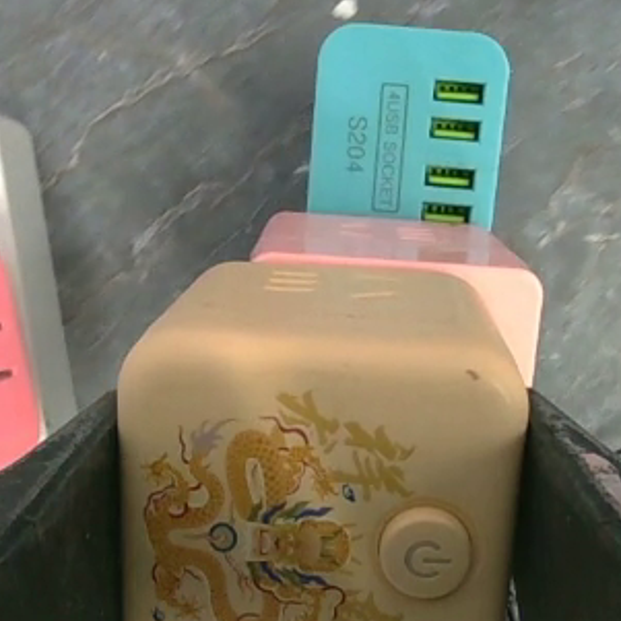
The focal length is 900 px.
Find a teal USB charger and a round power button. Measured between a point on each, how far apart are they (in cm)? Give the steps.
Teal USB charger: at (411, 81), depth: about 22.4 cm
Round power button: at (423, 541), depth: about 11.9 cm
Difference across the image: about 8.7 cm
Depth difference = 22.4 - 11.9 = 10.5 cm
Distance = sqrt(difference across the image^2 + depth difference^2) = sqrt(8.7^2 + 10.5^2) = 13.6 cm
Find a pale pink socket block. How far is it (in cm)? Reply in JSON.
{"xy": [308, 240], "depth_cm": 19.3}
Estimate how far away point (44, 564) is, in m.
0.10
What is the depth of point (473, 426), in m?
0.12
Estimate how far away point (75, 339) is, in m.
0.30
